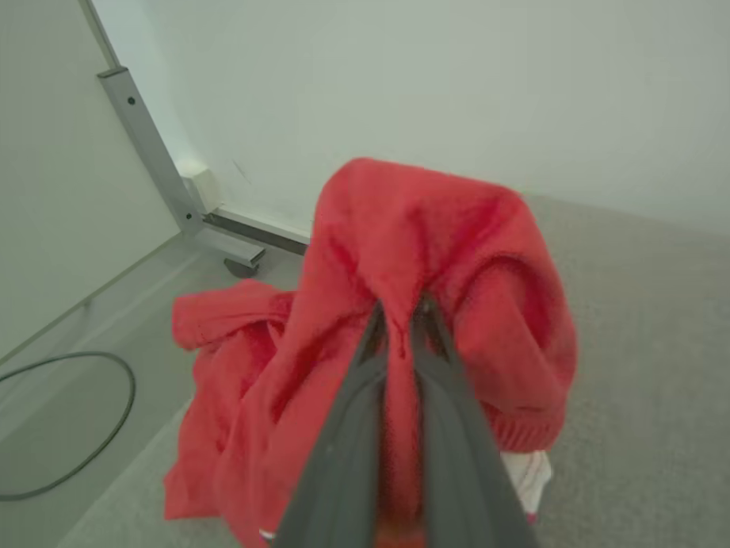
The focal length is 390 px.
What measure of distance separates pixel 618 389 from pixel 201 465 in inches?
7.75

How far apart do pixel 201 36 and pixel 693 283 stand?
73.0 centimetres

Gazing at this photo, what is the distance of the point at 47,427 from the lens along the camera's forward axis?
0.631m

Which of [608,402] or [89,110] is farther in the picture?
[89,110]

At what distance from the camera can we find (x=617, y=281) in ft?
0.760

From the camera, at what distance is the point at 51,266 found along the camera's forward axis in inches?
25.07

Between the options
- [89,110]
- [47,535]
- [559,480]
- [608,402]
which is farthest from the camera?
[89,110]

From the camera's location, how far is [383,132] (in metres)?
0.555

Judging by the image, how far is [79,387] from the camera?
686mm

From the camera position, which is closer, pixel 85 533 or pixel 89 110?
pixel 85 533

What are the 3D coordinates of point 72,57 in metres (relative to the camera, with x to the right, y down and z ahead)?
(-0.414, -0.308, 0.575)

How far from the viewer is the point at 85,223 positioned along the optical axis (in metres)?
0.657

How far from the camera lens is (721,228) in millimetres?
376

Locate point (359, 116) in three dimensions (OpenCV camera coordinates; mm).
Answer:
(-6, -225, 564)

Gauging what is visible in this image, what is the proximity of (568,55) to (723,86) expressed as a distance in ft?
0.467

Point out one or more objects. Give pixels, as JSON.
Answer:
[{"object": "bunched red garment", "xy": [431, 223]}]

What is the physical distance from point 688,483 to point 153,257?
2.980 ft

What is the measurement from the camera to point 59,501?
53.4cm
